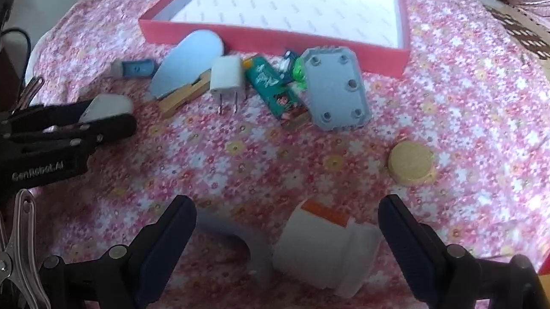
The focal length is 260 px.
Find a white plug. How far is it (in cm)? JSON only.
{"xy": [227, 83], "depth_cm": 18.8}
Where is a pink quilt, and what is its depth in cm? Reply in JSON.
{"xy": [475, 97], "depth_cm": 19.8}
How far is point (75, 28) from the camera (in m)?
0.313
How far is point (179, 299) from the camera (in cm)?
11.2
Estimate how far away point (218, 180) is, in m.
0.166
